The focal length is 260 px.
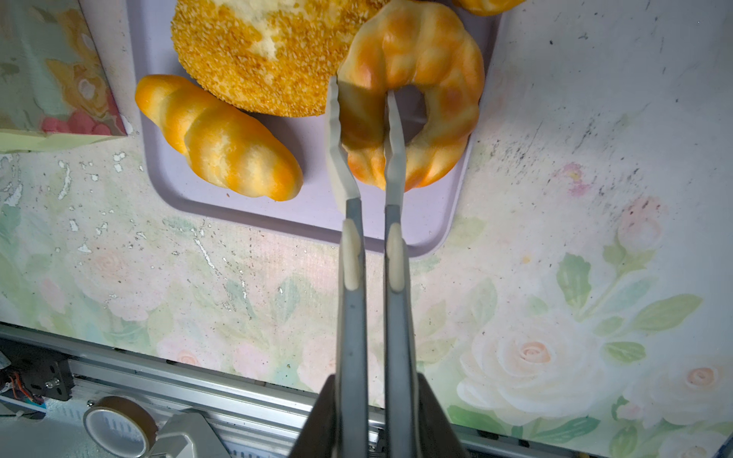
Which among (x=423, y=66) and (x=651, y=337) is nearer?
(x=423, y=66)

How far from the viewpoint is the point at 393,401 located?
7.2 centimetres

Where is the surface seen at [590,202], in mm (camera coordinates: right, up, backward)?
(174, 28, -208)

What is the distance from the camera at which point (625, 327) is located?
9.29 inches

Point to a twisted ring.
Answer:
(436, 59)

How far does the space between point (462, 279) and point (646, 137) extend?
16.7 centimetres

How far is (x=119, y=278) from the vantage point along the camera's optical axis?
0.29 m

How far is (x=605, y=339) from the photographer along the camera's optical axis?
24.2 centimetres

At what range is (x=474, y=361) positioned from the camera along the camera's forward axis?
265mm

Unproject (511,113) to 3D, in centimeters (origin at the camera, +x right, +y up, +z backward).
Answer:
(10.5, 9.0, -19.5)

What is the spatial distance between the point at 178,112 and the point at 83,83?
10.2cm

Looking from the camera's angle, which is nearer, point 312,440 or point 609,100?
point 312,440

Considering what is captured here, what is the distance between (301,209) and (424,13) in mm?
159

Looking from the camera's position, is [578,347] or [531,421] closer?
[578,347]

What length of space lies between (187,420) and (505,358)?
384 mm

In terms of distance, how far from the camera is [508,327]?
249mm

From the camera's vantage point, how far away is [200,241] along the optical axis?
260 millimetres

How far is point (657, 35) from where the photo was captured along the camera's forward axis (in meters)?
0.17
